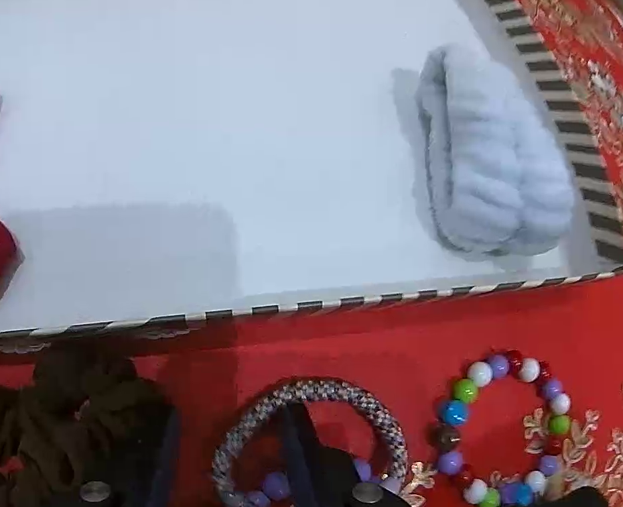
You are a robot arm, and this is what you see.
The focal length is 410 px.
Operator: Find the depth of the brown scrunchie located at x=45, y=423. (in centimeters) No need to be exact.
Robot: 8
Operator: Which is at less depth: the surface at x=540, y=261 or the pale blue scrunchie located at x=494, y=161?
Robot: pale blue scrunchie located at x=494, y=161
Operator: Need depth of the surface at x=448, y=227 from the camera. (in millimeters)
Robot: 147
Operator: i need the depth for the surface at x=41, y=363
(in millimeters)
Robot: 99
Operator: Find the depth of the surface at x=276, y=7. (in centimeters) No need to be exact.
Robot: 18
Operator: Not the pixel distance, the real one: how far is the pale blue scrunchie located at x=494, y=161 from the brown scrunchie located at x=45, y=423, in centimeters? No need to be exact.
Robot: 16
